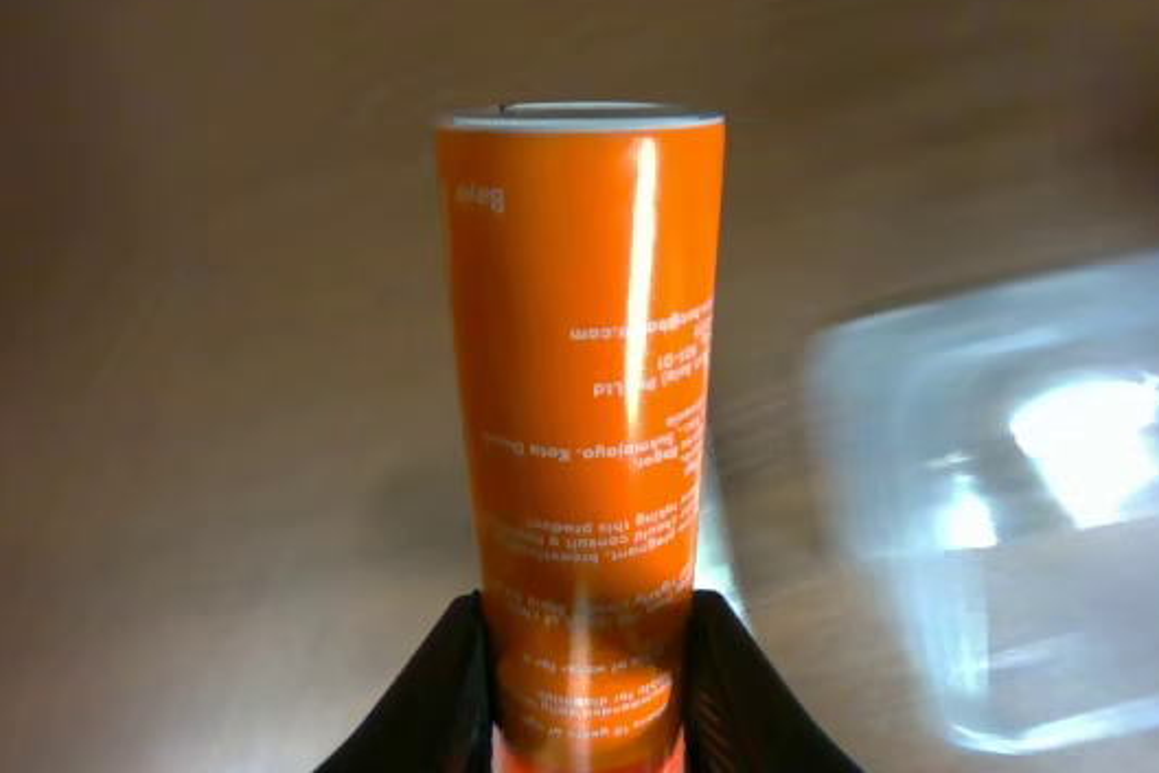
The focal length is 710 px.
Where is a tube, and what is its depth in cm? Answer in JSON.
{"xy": [577, 379], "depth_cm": 7.0}
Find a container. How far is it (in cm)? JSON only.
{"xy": [1076, 489], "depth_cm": 31.3}
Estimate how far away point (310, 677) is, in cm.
30.1
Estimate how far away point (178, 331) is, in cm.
26.9
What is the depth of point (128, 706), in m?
0.297
